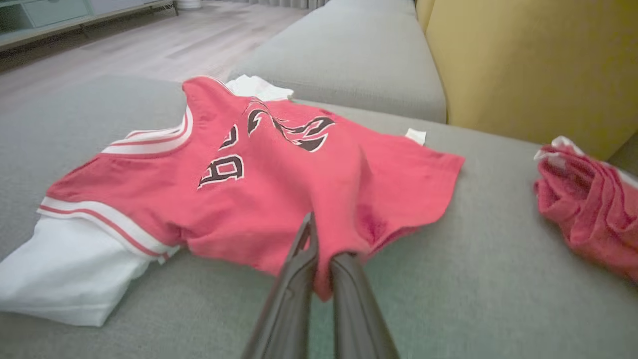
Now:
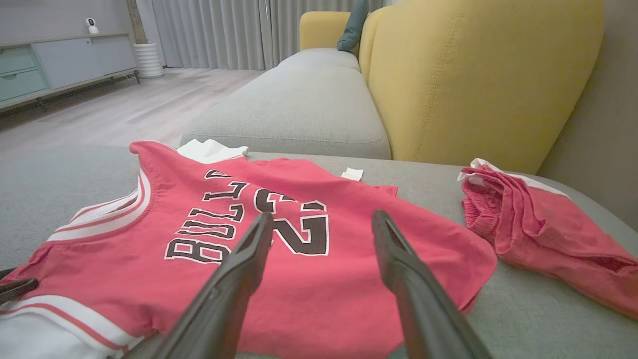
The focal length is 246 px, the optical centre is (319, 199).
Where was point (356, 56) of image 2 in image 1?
[413, 1]
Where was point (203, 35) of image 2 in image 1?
out of view
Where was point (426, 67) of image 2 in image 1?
[513, 21]
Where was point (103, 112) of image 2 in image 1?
[143, 44]
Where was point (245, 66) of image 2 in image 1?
[287, 3]
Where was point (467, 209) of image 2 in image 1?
[541, 191]
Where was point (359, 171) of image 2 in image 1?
[421, 134]
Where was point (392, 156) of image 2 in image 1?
[447, 120]
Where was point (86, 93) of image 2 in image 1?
[126, 23]
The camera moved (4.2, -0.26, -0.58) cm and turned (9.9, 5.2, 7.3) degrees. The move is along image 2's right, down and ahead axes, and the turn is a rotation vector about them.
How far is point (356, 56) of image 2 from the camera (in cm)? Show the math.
In image 1: (413, 1)
Lens distortion: small
Without the rotation = (413, 1) rotated by (-9.9, -5.2, -7.3) degrees = (360, 59)
Shift in x = 360 - 356 = 4 px, too small to triangulate
Depth: about 216.0 cm
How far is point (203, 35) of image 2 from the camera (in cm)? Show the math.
In image 1: out of view, so can't triangulate
Depth: about 329.4 cm
